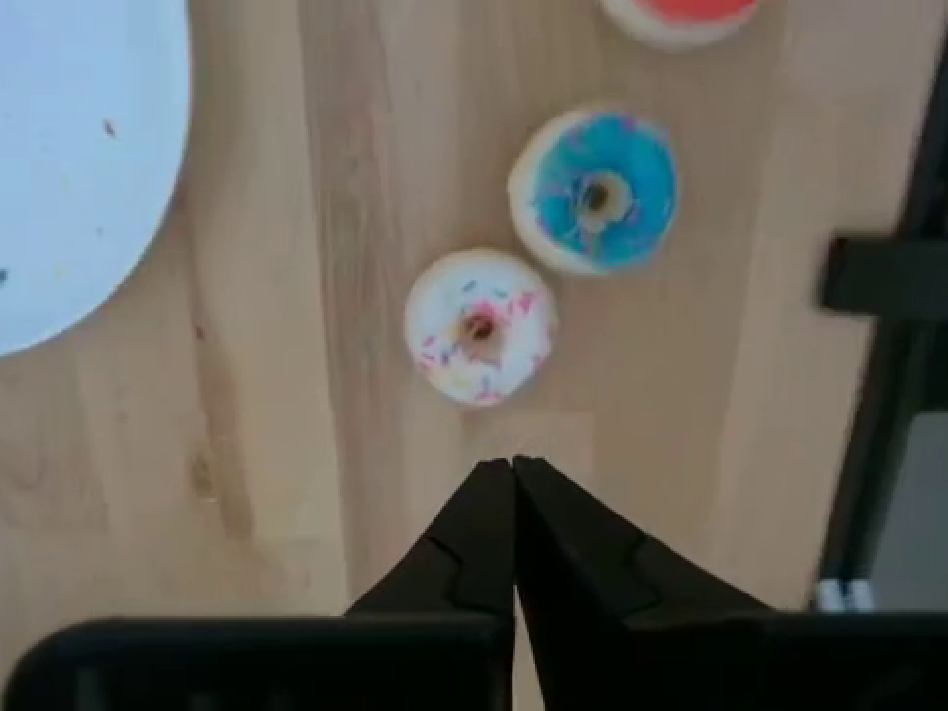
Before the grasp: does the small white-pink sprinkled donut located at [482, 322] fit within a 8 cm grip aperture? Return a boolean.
True
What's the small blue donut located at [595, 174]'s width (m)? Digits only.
0.047
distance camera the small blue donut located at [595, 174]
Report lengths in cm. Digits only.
18.3
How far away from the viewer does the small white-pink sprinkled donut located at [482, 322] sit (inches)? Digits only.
8.0
